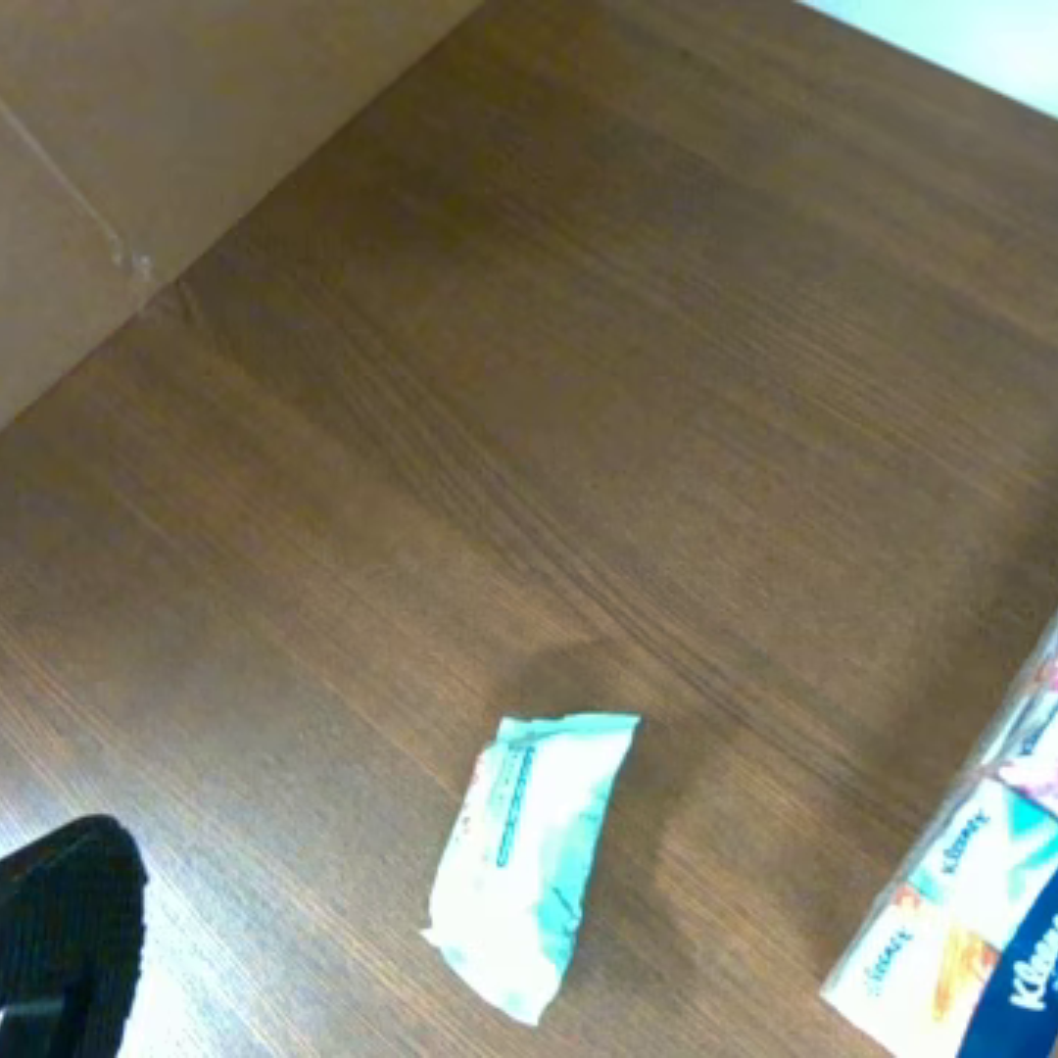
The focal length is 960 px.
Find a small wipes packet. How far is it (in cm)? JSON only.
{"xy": [518, 853], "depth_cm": 38.7}
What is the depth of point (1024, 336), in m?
0.519
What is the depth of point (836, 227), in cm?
55.9
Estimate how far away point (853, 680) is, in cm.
45.0
